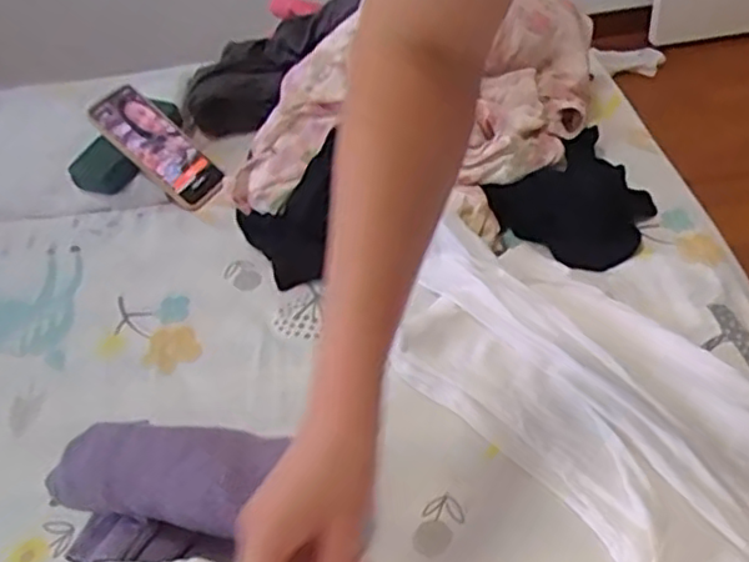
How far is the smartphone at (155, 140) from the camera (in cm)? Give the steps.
Edge pixels: (104, 97), (210, 200)
Actual size across the view ≈ 18.3 cm
Size in pixels = √((210 − 104)² + (200 − 97)²) = 148 px
Focal length ≈ 740 px
Distance = focal length × actual size / size in pixels = 740 × 18.3 / 148 = 91.5 cm
